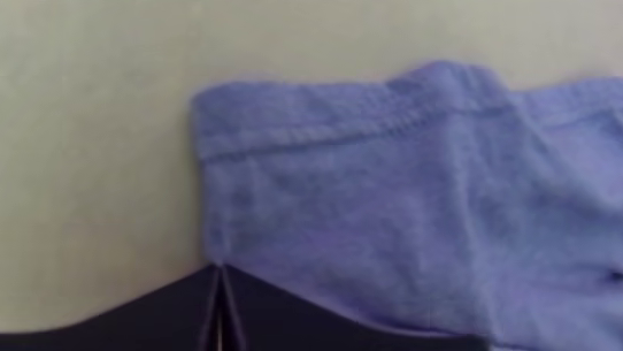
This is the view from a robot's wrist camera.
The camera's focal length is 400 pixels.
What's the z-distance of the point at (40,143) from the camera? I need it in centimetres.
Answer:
Approximately 10.1cm.
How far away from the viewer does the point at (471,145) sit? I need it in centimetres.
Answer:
About 14.6cm from the camera.
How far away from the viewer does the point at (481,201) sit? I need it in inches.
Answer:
The depth is 5.8in.
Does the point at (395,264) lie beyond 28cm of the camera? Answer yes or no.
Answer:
no
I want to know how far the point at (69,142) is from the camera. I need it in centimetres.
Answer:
Estimated at 10.4cm.
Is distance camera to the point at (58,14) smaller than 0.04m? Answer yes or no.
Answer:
no
